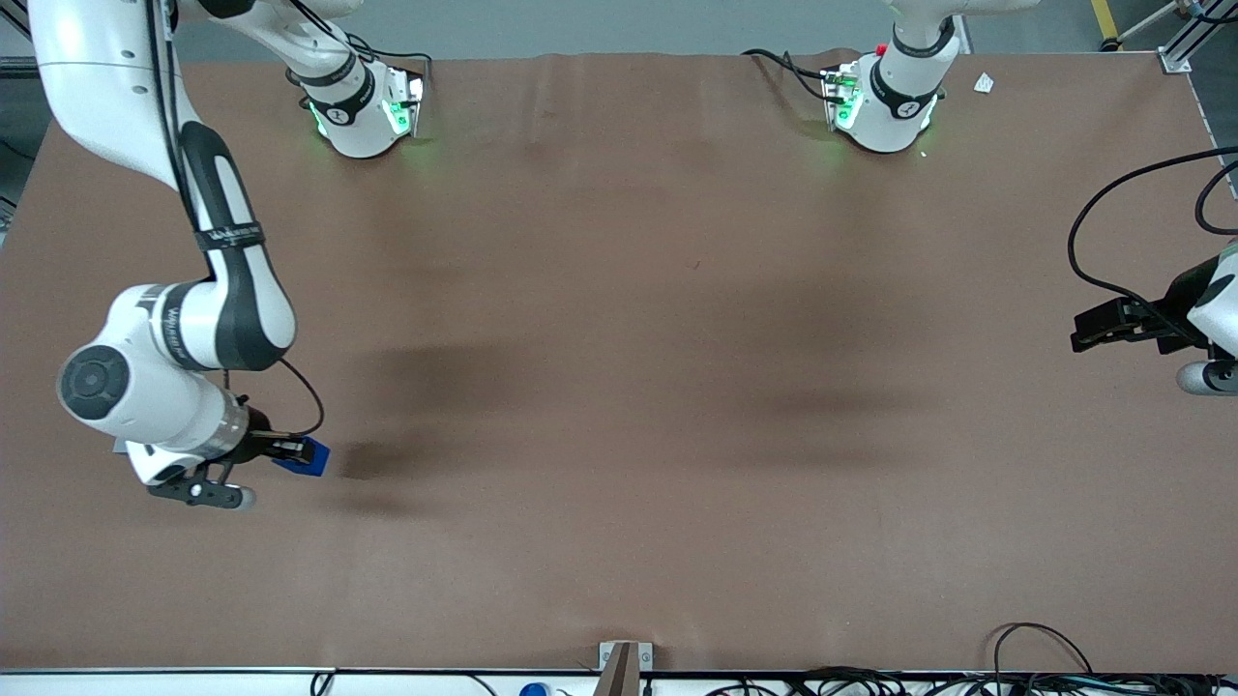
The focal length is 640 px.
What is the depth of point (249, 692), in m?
0.964
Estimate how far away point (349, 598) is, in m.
1.001
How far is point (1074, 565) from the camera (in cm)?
99.5
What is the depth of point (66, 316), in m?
1.182
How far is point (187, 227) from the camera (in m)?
1.244
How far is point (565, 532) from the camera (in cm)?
103.1
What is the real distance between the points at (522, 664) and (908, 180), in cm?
111.5
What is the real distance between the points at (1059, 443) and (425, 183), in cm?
124.6
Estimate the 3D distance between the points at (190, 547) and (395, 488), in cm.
33.3
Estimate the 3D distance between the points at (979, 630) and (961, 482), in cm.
22.3
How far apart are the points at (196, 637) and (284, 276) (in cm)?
62.4
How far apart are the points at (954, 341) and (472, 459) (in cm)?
86.8
